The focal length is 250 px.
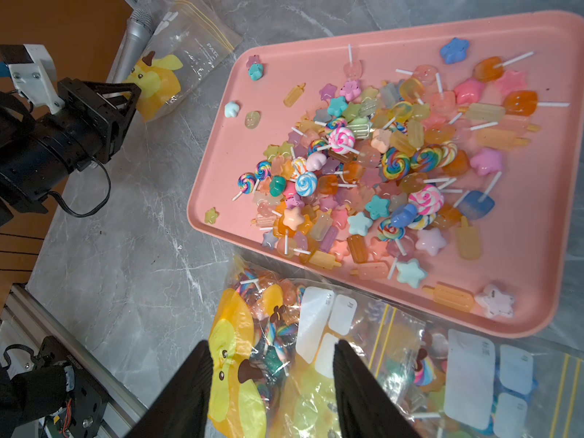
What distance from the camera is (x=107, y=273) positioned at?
0.397 meters

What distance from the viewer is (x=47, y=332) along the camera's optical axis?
424 mm

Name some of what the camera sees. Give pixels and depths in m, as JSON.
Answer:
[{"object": "pink tray", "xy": [537, 265], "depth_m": 0.208}, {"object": "empty ziploc bag", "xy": [165, 76], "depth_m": 0.368}]

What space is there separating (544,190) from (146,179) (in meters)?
0.503

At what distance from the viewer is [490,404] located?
0.615ft

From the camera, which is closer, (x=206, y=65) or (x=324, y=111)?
(x=324, y=111)

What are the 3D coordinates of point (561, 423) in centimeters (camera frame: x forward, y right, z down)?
(18.9, 18.4, 13.1)

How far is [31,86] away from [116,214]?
8.52 inches

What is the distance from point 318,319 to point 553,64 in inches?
11.50

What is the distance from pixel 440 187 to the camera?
0.232 metres

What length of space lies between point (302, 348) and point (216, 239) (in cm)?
17.7

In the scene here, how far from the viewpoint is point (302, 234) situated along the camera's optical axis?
10.66 inches

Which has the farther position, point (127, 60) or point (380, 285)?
point (127, 60)

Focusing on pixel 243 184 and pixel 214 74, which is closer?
pixel 243 184

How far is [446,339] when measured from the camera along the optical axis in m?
0.206

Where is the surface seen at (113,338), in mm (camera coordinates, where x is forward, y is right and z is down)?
(361, -276, 172)

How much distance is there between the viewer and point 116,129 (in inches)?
11.66

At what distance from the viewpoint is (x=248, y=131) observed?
34.5 centimetres
